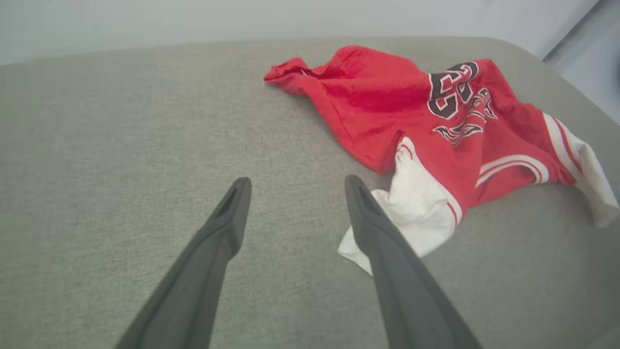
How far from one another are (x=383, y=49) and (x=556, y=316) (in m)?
0.412

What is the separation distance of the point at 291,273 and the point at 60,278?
0.172m

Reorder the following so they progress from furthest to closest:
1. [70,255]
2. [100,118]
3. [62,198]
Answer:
1. [100,118]
2. [62,198]
3. [70,255]

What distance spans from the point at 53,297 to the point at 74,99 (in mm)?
225

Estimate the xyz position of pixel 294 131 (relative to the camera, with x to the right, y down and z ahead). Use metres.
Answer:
(-0.016, -0.038, 0.265)

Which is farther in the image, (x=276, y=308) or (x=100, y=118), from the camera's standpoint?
(x=100, y=118)

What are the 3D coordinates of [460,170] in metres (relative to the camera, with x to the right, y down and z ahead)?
(0.136, 0.005, 0.210)

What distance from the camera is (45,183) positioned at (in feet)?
0.664

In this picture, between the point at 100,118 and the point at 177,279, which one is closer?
the point at 177,279

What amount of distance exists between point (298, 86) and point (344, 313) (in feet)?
0.732

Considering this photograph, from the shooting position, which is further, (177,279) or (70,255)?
(70,255)

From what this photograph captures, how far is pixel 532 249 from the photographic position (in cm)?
23.3

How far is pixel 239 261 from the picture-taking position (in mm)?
187

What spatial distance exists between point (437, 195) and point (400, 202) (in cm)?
2.9

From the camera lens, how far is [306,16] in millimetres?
543

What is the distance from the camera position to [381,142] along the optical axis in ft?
0.862

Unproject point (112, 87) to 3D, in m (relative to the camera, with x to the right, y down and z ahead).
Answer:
(-0.243, -0.097, 0.284)

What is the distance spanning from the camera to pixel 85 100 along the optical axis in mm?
266

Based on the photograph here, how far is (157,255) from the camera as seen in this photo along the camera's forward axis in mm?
181

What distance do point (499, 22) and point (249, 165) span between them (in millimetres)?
910

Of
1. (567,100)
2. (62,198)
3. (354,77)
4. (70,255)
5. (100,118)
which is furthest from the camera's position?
(567,100)

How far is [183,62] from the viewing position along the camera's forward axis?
0.328 metres

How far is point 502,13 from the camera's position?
67.6cm
